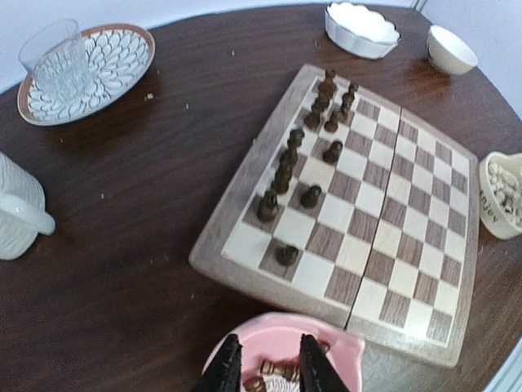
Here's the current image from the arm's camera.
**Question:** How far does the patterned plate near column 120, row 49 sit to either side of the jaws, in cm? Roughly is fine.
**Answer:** 23 left

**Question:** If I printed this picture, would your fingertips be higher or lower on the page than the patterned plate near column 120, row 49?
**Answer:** lower

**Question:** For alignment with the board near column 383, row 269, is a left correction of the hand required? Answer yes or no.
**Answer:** no

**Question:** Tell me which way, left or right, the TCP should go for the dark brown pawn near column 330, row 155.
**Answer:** right

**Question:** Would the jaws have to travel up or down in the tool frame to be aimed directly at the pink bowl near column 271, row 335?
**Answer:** down

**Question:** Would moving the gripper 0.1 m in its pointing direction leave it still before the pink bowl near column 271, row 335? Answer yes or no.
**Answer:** no

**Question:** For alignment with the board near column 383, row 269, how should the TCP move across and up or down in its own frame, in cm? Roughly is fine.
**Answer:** 10 right / 6 down

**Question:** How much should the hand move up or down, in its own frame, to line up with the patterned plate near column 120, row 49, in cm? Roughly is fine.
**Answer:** 16 up

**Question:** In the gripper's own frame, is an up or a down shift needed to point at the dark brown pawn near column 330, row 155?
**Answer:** up

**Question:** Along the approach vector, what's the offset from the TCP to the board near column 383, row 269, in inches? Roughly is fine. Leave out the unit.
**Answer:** 5

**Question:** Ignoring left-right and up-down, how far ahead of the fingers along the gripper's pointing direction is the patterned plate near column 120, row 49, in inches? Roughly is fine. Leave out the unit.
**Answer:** 13

